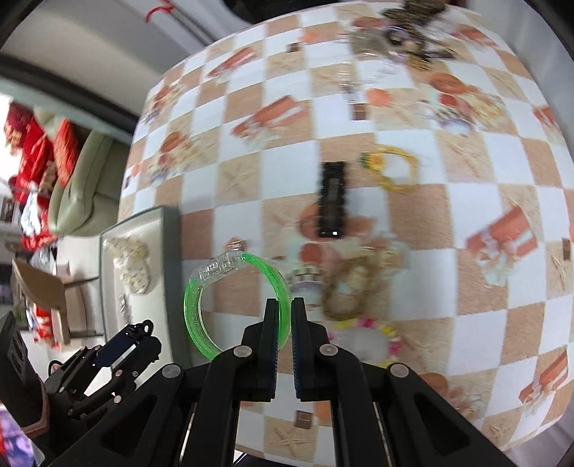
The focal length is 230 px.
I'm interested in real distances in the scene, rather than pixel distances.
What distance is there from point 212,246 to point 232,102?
0.22 meters

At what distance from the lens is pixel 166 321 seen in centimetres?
24.3

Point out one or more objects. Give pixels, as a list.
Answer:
- upright green bangle (199,315)

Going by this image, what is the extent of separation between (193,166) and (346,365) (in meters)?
0.32

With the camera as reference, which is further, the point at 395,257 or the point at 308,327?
the point at 395,257

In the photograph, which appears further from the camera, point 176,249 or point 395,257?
point 176,249

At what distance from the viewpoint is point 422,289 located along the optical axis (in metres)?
0.18

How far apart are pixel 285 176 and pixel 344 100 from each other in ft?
0.39

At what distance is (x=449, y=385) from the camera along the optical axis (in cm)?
15.0

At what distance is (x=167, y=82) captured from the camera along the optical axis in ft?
1.30

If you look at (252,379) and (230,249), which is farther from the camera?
(230,249)

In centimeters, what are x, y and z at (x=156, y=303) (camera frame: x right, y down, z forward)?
(-19.3, 10.0, 29.3)

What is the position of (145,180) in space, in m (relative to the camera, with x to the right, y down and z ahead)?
(-0.254, -0.099, 0.354)

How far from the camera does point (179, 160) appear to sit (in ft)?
1.06

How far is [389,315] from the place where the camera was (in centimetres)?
18.9

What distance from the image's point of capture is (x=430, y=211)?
0.624 feet

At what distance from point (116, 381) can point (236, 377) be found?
0.434ft

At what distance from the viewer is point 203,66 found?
1.151 feet
